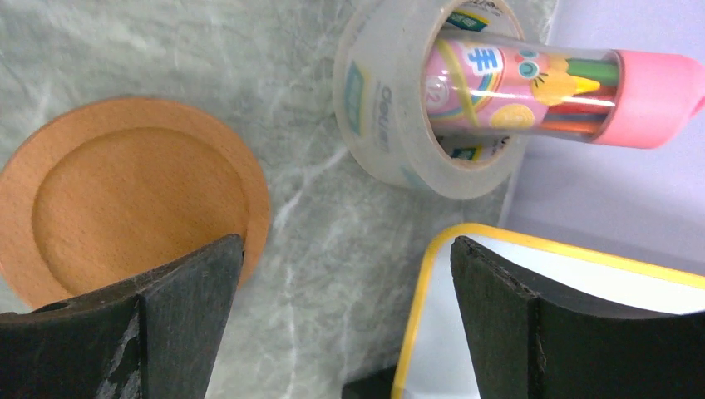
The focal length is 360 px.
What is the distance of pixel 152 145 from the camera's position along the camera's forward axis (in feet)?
0.421

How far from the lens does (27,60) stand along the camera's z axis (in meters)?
0.111

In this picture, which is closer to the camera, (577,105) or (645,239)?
(577,105)

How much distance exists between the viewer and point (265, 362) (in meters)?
0.180

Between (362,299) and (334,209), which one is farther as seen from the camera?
(362,299)

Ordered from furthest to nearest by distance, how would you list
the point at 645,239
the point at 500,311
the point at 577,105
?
the point at 645,239, the point at 577,105, the point at 500,311

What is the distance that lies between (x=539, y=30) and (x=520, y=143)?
0.418 ft

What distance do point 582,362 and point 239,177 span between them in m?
0.128

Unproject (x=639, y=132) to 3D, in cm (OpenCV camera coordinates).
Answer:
(12.3, -2.9, 15.6)

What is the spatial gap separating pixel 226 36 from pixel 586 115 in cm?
15.6

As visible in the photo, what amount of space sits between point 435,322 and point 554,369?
13.7 cm

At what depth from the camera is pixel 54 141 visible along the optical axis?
4.46 inches

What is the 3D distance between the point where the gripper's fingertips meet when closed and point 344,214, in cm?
4.4

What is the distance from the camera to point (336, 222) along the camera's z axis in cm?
19.0

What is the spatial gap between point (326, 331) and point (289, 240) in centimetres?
6.0

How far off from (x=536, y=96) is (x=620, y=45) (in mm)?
208

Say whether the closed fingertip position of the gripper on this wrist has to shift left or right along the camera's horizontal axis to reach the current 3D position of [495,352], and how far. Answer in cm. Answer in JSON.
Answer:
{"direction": "right", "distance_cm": 4.4}

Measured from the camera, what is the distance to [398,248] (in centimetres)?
22.1

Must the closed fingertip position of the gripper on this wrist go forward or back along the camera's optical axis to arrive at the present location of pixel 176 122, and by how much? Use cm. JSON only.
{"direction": "back", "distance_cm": 2.0}

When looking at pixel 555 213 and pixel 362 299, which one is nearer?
pixel 362 299

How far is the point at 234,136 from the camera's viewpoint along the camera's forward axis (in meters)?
0.143

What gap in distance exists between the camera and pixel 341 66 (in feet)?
0.565

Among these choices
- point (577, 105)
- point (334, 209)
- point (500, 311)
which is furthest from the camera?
point (334, 209)

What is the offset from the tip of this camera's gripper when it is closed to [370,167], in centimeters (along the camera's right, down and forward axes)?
(1.2, -3.4, 3.8)

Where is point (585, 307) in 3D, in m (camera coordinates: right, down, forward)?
(0.045, 0.021, 0.070)

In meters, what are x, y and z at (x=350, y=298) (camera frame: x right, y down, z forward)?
(-0.005, 0.057, 0.205)

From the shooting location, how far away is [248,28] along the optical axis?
0.147 m
